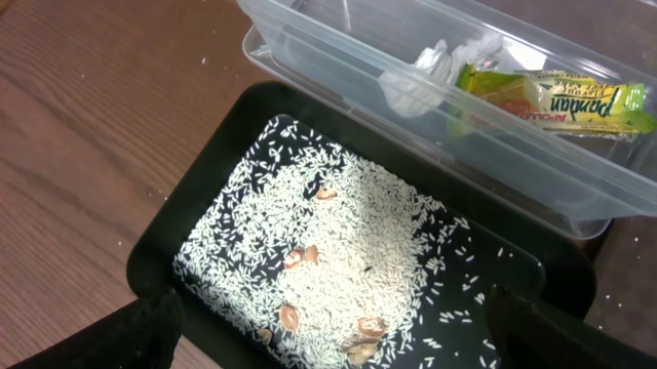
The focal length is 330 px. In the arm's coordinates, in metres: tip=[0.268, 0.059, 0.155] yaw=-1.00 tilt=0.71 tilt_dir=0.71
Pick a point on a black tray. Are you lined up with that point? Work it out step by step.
Black tray: at (270, 98)
Spot straight below the gripper: (353, 282)
Gap right in the image ≈ -0.066 m
Gap up in the image ≈ 0.145 m
Image right, in the arm's axes = (cos(yaw), sin(yaw)) = (cos(-1.00), sin(-1.00)) = (0.540, -0.841)
Image up, in the arm's axes = (-sin(yaw), cos(yaw)) = (0.841, 0.540)
Move = gap right × image right + gap up × image up = -0.066 × (0.540, -0.841) + 0.145 × (0.841, 0.540) = (0.086, 0.134) m
New position = tip + move = (0.268, 0.059) + (0.086, 0.134) = (0.354, 0.193) m
Distance to move = √(0.086² + 0.134²) = 0.159 m
Lined up (within 0.02 m)? 0.159 ≥ 0.02, so no
